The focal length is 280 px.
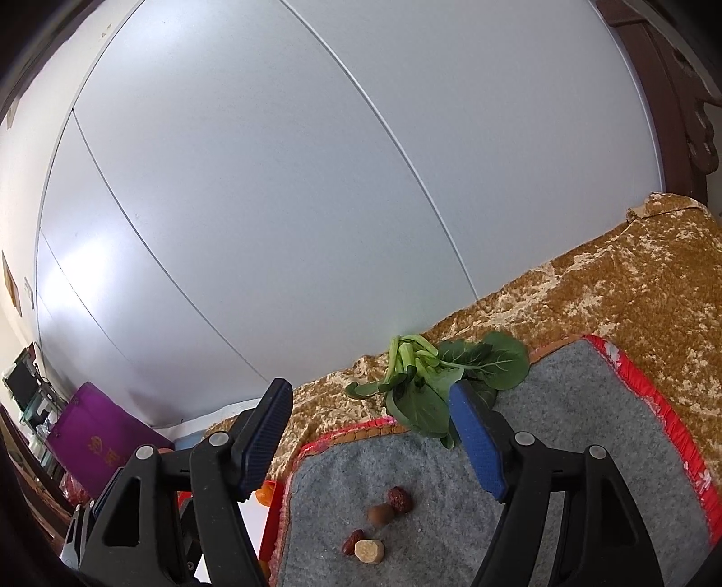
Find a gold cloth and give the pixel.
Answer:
(631, 289)

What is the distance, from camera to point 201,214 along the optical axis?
0.311 m

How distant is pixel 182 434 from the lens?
0.569 meters

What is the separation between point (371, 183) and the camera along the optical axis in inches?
11.31

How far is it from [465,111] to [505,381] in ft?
0.943

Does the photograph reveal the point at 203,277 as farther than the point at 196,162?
Yes

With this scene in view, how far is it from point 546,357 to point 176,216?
494mm

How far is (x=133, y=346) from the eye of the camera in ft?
1.577

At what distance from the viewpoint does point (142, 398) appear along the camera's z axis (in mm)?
617

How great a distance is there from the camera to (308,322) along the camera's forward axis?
0.402m

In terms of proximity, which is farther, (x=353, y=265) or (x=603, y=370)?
(x=353, y=265)

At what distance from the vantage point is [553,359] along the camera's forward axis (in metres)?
0.225

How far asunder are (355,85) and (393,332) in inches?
12.90

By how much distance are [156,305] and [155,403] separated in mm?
439

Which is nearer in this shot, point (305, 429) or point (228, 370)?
point (305, 429)

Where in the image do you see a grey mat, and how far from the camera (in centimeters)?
[579, 406], 17.9 centimeters

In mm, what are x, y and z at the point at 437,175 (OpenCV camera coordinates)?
(76, -150, 277)

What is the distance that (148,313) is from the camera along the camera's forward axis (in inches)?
16.43

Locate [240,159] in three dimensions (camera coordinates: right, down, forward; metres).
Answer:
(-0.154, -0.181, 0.271)
